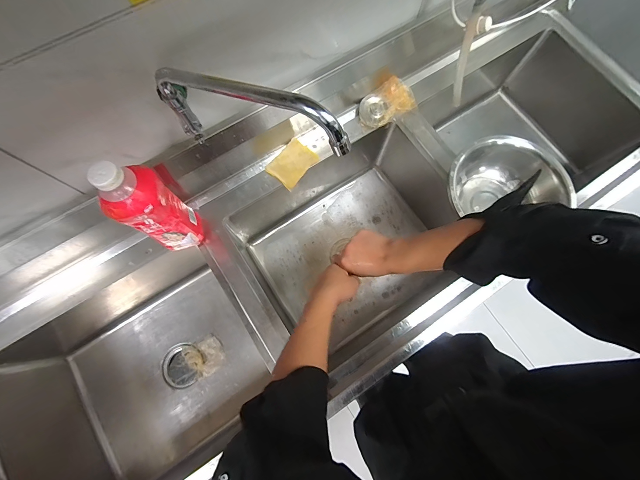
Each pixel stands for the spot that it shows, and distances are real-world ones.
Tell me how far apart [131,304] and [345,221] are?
2.132ft

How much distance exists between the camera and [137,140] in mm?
508

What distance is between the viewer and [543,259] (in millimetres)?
323

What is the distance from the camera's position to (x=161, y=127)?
50.8cm

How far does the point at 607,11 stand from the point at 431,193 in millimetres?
1000

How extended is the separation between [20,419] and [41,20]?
2.420 feet

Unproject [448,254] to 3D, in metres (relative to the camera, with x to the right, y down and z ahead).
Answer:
(0.178, 0.020, 0.400)

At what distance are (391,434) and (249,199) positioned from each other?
0.546 meters

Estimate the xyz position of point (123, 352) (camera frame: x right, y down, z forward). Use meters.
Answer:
(-0.535, 0.306, 0.788)

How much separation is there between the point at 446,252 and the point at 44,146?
605mm

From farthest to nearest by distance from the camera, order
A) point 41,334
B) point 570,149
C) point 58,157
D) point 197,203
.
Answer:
point 570,149
point 41,334
point 197,203
point 58,157

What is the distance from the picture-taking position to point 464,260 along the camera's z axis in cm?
39.2

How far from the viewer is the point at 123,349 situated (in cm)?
78.9

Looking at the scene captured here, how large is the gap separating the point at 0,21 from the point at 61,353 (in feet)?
2.613

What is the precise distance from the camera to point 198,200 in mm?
664

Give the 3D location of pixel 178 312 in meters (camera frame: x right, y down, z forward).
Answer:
(-0.408, 0.210, 0.834)

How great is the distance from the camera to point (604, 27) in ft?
3.398

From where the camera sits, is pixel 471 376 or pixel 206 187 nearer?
pixel 471 376

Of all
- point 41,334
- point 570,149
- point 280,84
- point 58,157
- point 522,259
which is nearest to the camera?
point 522,259

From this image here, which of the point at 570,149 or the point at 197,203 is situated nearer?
the point at 197,203

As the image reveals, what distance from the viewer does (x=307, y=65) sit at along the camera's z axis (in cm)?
58.4

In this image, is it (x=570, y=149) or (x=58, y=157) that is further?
(x=570, y=149)

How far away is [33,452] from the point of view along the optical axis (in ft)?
1.915
